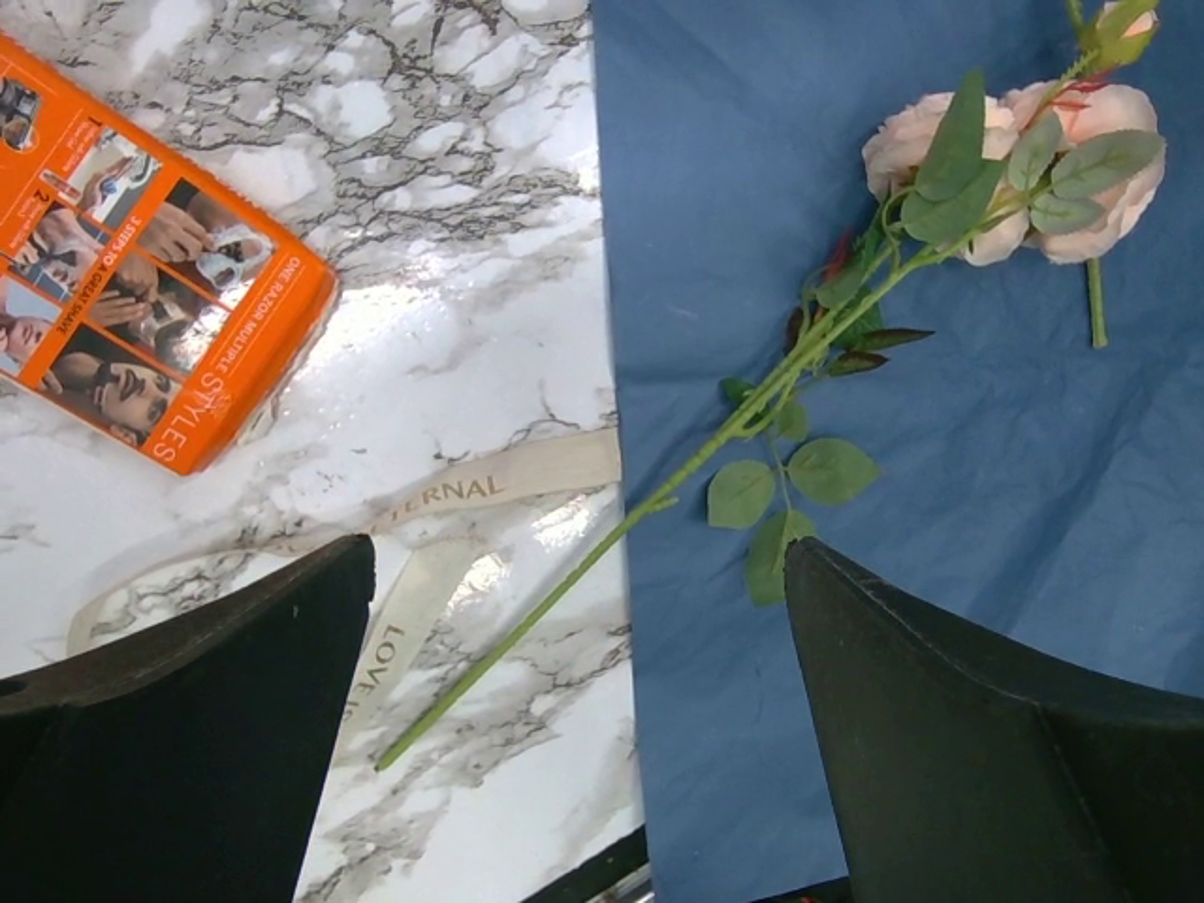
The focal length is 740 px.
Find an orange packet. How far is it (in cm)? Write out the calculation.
Position in the image: (160, 301)
Edges: (20, 382), (177, 152)
Size in pixels = √((177 − 20)² + (382 − 152)²) = 278 px
Actual size ≈ 10.1 cm
Distance = focal length × actual size / size in pixels = 740 × 10.1 / 278 = 26.9 cm
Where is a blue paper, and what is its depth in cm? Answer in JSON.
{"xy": [1035, 506], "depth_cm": 39.8}
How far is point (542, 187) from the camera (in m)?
0.315
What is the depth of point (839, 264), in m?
0.343
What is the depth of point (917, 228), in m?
0.307
